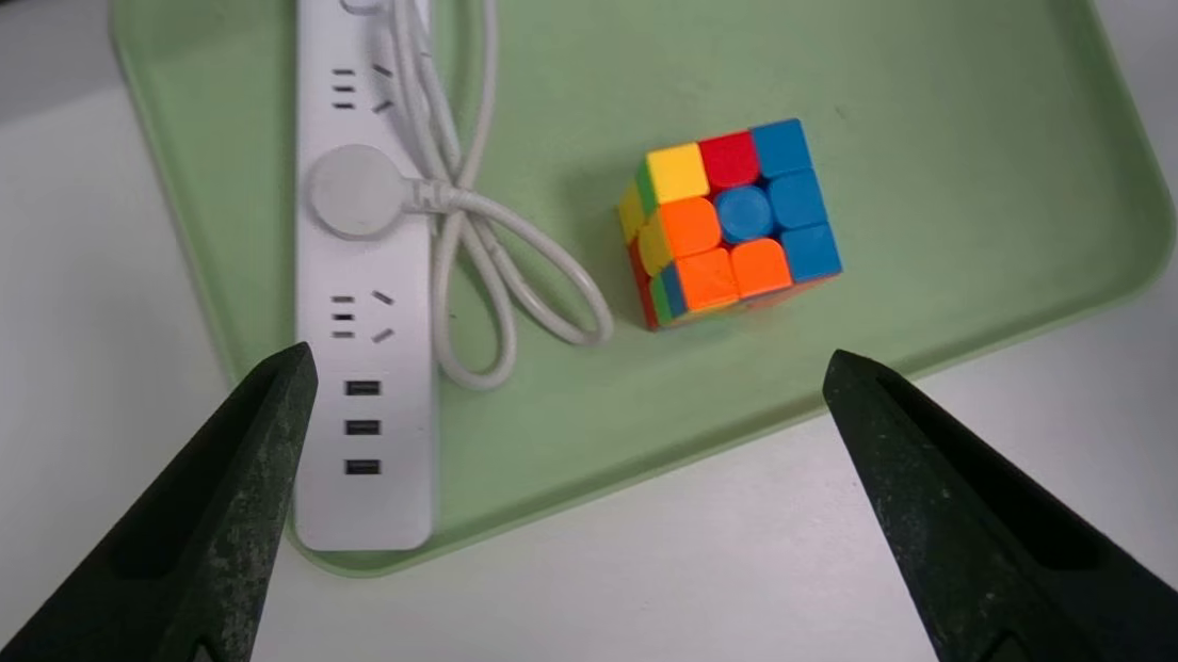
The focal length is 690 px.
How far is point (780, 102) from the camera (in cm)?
28.8
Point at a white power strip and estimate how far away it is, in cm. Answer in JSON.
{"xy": [364, 277], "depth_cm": 24.7}
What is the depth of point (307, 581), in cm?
27.4
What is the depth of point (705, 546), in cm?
27.9
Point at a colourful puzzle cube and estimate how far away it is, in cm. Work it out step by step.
Pixel: (732, 222)
Edges: (705, 140), (745, 304)
Apparent size = sqrt((745 - 705)**2 + (304 - 140)**2) = 169 px
Actual size ~ 5.7 cm
Distance from the camera = focal length * actual size / apparent size = 690 * 5.7 / 169 = 23.3 cm
